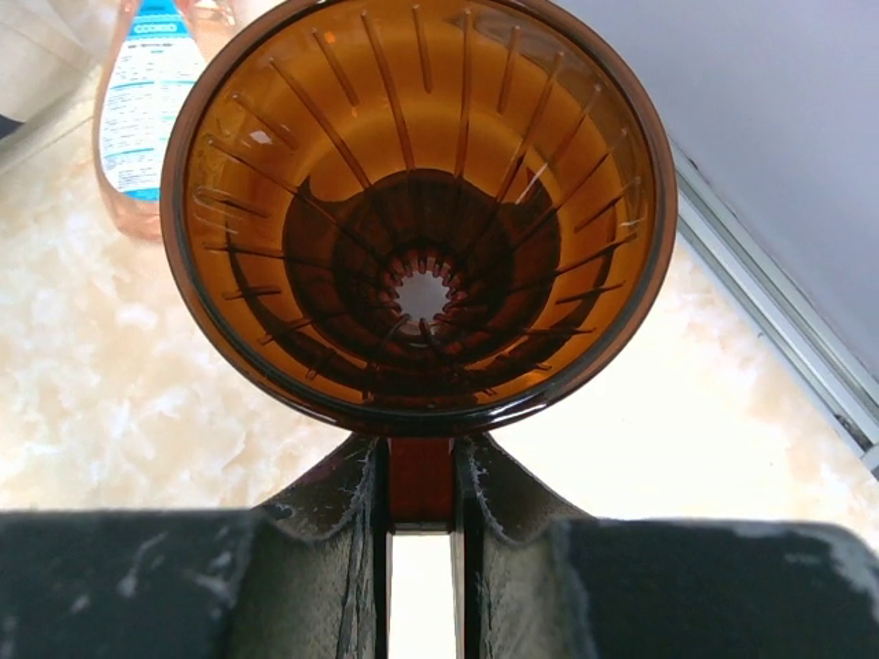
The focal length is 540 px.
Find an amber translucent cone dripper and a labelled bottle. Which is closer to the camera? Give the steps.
Amber translucent cone dripper: at (371, 147), depth ≈ 15.6 cm
Labelled bottle: at (166, 40), depth ≈ 29.7 cm
Compare the depths: 15.6 < 29.7
Answer: amber translucent cone dripper
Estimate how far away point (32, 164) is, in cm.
34.0
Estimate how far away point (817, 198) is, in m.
0.300
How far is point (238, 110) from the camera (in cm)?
12.6
